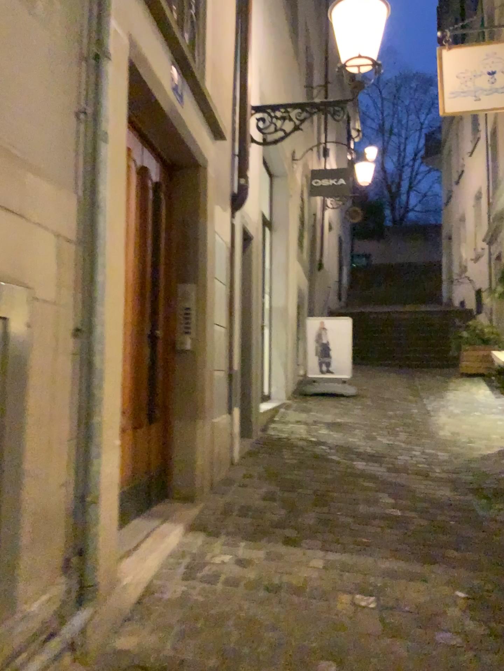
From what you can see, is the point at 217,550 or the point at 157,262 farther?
the point at 157,262

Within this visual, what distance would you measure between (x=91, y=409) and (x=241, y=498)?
6.19 ft

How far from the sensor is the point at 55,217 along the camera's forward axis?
5.52ft

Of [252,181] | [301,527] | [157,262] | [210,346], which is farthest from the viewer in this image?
[252,181]

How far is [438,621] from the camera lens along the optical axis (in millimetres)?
2201

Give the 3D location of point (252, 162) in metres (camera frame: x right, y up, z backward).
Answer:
(0.01, 1.41, -4.75)

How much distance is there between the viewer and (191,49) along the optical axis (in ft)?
11.4

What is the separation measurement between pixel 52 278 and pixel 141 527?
1595mm

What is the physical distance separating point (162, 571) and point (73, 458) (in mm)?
993

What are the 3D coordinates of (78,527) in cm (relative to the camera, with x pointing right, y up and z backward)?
(-56, -64, -181)

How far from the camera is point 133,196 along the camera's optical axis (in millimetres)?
2875

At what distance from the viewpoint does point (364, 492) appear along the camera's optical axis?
3699 mm

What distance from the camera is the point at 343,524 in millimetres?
3146

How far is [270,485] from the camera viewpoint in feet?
12.5

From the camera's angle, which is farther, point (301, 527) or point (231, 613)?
point (301, 527)

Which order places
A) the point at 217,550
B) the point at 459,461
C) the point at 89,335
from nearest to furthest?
the point at 89,335, the point at 217,550, the point at 459,461

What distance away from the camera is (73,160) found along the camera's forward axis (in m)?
1.81

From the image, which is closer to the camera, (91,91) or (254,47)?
(91,91)

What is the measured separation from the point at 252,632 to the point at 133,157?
2.25 metres

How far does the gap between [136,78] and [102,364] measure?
4.71 ft

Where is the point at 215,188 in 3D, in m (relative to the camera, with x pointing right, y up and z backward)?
(-0.24, 0.96, -3.83)

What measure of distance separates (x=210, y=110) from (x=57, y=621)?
3.11 meters

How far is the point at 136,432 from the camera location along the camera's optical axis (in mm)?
2998
